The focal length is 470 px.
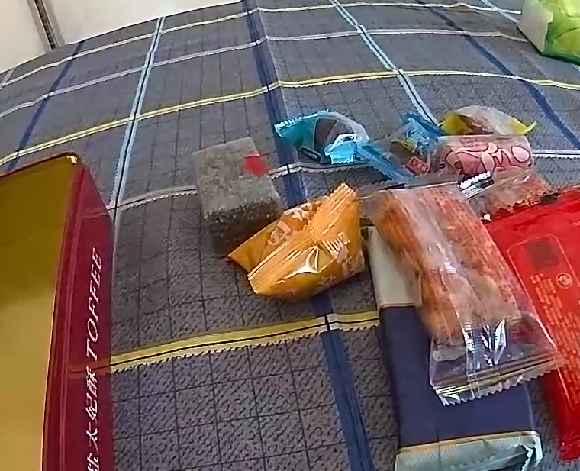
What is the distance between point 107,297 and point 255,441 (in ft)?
0.342

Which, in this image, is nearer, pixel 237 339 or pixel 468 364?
pixel 468 364

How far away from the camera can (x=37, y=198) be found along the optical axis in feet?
0.794

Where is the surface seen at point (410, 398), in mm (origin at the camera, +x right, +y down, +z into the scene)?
(42, 56, 153)

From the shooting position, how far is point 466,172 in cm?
23.1

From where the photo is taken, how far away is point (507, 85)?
1.142 ft

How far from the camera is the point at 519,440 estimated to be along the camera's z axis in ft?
0.446

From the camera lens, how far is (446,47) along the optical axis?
40.7cm

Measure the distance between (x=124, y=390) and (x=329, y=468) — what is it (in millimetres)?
92

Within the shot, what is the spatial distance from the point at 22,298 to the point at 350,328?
17.5cm

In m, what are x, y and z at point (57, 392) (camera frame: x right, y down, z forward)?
(-0.076, 0.046, 0.132)

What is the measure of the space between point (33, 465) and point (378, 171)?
0.232m

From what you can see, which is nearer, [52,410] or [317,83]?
[52,410]

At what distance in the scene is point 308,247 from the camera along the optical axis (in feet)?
0.611

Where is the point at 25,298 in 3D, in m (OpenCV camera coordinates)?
(-0.144, 0.027, 0.226)

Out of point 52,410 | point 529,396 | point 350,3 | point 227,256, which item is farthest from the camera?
point 350,3

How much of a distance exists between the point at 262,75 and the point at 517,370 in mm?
303

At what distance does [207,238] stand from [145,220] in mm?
43

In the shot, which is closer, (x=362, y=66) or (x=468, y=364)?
(x=468, y=364)

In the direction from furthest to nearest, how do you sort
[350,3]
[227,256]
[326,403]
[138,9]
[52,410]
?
[138,9], [350,3], [227,256], [326,403], [52,410]

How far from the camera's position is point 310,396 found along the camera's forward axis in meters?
0.174

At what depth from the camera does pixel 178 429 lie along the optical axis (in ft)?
0.550

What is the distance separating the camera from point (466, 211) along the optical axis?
193 millimetres
